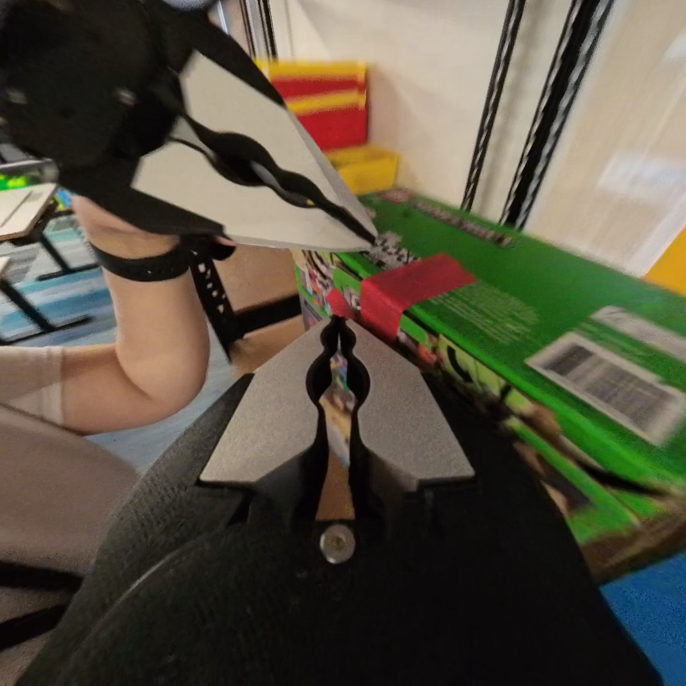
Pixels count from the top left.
What depth does the camera see the surface at column 511, row 412 at (centimetres)? -> 8.5 cm
If you stretched a string from the surface at column 585, row 685 straight to the surface at column 511, row 412, how long would it be (centimetres)? -> 5.7 cm
What is the distance between the camera and the surface at column 658, row 149 (centimetres)? -> 37.9 cm
Guess how far the surface at column 577, row 222 is from the lens. [centimetres] -> 49.0 cm
How far is the surface at column 603, row 69 from me, looking through this camera (centimetres)? -> 40.0 cm
Tell me if the surface at column 585, row 685 is farther away than the surface at column 2, row 110. Answer yes or no. -> no
Looking at this photo, what's the depth of the surface at column 272, row 257 (centimetres)? -> 67.3 cm
